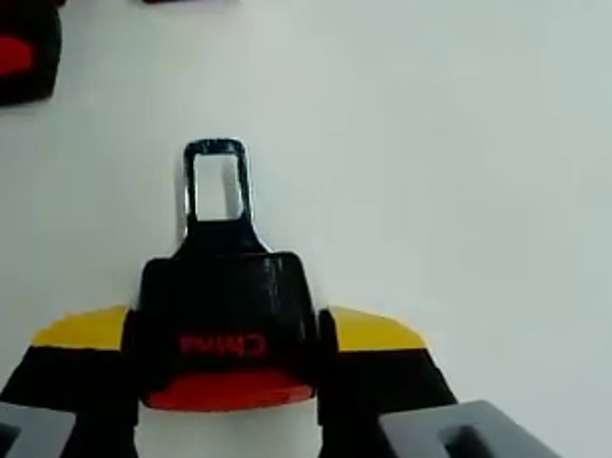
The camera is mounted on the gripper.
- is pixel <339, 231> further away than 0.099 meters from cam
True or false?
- True.
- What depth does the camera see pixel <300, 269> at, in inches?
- 5.2 inches.
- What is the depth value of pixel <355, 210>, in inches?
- 6.3 inches.
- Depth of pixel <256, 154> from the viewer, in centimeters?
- 15.8 centimeters.
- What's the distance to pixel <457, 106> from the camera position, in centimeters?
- 18.7 centimeters.
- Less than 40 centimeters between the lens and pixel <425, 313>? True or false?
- True.
